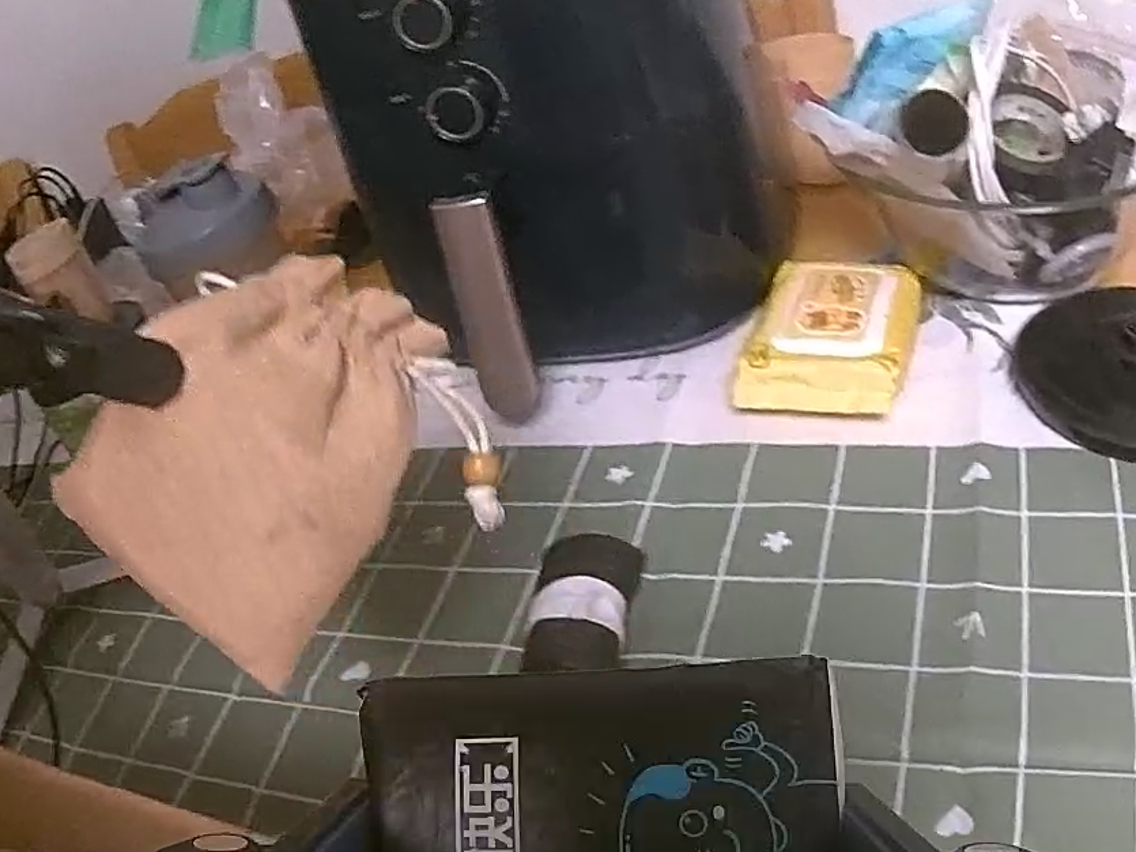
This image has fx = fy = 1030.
1. If each object's y is its pixel distance from the top edge of the image, which is nearer zero, the yellow wipes pack at 831,334 or the black air fryer?
The black air fryer
2. Which side of the yellow wipes pack at 831,334 is the inner side, facing the pouch, in the image, left or right?
Left
3. Which way, right or left in the camera's view, would the pouch move if kicked on the side turned away from the black air fryer?
Right
4. At a constant speed, which of the black air fryer or the black tissue pack at 604,830 would the camera reach later if heading straight for it?
The black air fryer
5. Numbering them 1 and 2 from the left in this photo, which gets number 1, the black air fryer or the yellow wipes pack at 831,334?
The black air fryer
6. If this were one lens of a stereo pair, which would show the larger disparity between left and right images: the black tissue pack at 604,830 or the pouch?
The black tissue pack
